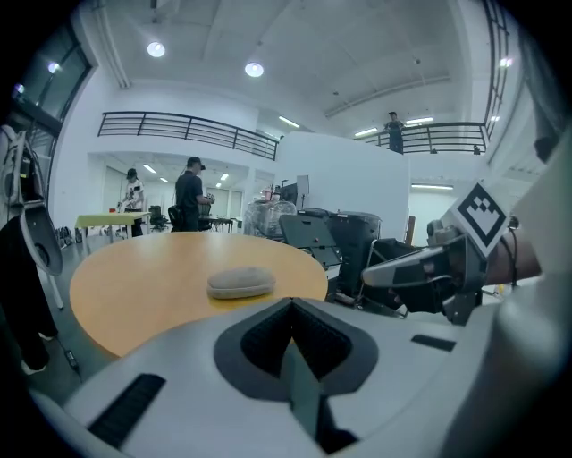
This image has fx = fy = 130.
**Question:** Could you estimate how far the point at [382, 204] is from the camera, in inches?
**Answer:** 69.9 inches.

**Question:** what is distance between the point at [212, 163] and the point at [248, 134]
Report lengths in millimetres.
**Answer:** 1542 millimetres.

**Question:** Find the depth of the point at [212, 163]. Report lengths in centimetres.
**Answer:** 373.5 centimetres.

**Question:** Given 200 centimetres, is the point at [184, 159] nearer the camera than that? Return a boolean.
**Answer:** False

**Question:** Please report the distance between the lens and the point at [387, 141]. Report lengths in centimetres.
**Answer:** 294.9 centimetres.

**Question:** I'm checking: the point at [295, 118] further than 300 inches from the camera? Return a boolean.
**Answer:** False

